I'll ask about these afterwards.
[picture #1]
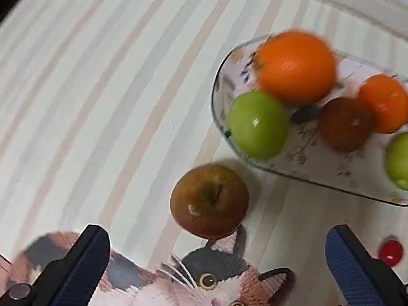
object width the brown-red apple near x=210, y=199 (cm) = 6.2
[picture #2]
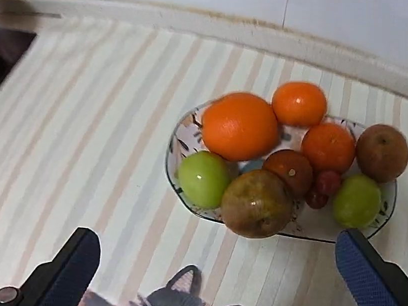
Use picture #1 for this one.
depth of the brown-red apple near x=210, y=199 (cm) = 23.9
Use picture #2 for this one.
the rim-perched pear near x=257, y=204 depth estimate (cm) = 26.2
